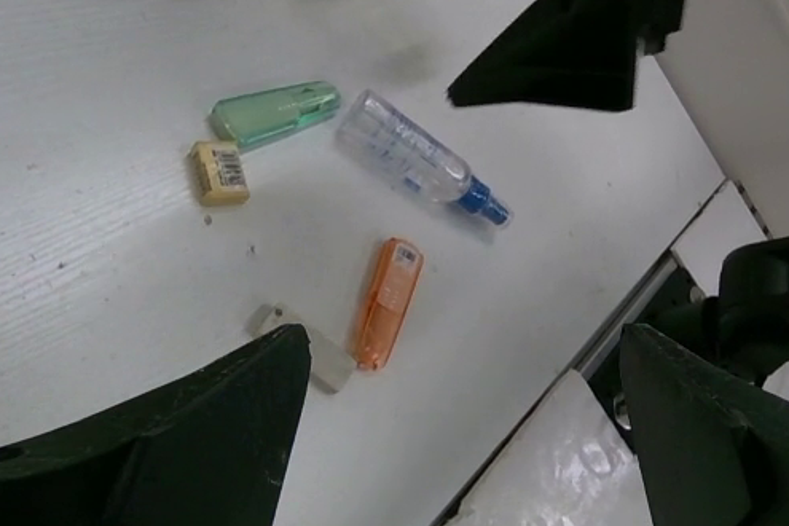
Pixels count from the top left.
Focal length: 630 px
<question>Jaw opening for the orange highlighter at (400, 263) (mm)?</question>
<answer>25 millimetres</answer>
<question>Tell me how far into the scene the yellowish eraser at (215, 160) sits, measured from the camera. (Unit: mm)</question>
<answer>325 millimetres</answer>
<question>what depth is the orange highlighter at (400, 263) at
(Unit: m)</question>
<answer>0.381 metres</answer>
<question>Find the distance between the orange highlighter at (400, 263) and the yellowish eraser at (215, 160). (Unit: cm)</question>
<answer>11.8 centimetres</answer>
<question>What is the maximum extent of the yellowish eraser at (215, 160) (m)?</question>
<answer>0.034 metres</answer>
